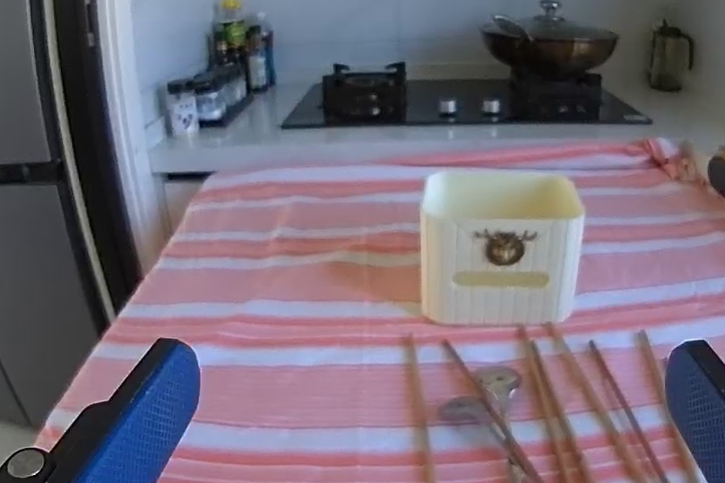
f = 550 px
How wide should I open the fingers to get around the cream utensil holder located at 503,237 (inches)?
6.2 inches.
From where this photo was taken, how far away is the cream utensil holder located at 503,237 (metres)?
0.518 metres.
